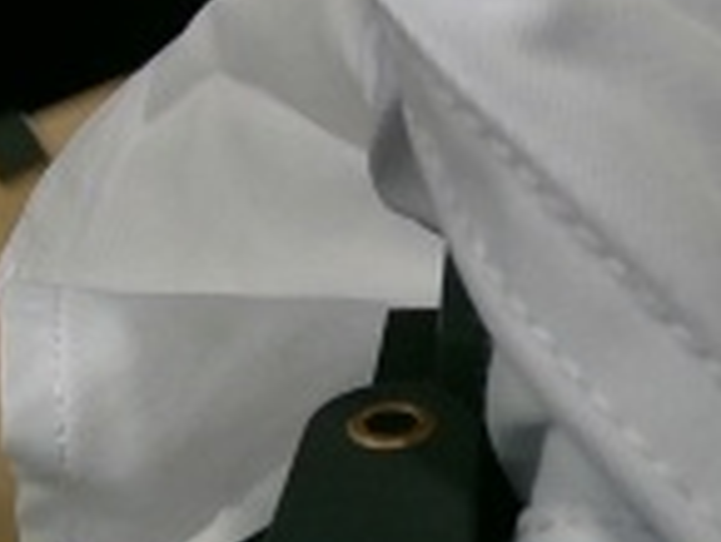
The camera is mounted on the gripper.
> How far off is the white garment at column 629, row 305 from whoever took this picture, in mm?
64 mm
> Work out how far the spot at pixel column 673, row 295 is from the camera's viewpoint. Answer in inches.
2.5 in
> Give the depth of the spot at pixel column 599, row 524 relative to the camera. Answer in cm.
6.5 cm
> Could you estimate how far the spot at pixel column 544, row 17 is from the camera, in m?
0.068 m
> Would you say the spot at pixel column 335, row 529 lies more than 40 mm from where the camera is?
Yes
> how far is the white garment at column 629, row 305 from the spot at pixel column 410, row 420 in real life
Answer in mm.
19 mm
